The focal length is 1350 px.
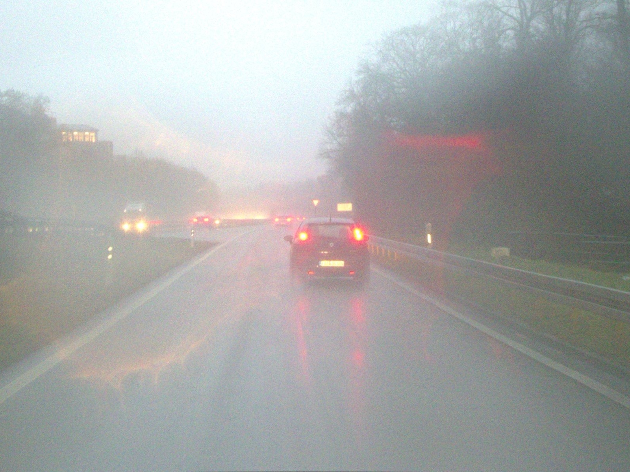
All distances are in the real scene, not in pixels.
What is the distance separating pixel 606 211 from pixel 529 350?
86.1 ft

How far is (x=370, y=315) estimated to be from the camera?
2743 cm

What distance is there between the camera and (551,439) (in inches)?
355

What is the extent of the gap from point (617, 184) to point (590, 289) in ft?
62.0

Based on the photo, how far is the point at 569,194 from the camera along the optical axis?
42342 millimetres

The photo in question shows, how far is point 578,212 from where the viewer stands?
43.4 meters

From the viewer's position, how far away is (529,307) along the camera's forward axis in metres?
20.3

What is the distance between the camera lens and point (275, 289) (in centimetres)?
2738

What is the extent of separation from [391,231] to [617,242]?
11.7 m

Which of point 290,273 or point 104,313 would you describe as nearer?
point 104,313

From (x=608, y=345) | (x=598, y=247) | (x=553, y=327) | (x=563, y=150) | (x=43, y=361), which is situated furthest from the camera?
(x=563, y=150)

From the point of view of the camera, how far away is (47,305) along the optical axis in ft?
71.2

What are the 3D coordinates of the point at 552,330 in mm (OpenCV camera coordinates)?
(3028, 1203, 17232)

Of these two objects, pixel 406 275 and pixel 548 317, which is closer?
pixel 548 317

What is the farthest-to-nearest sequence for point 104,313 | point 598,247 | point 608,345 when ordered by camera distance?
point 598,247 → point 104,313 → point 608,345

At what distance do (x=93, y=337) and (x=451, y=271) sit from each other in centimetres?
1488

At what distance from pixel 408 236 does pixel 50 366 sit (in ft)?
56.6

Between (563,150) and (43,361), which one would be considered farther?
(563,150)

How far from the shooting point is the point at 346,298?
1077 inches

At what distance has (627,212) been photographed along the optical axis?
129ft

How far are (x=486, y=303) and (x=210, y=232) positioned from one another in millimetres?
35176

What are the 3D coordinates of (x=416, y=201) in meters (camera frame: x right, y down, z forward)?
(2.27, -0.77, 30.03)

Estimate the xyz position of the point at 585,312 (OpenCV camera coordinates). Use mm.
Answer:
(3205, 909, 16049)
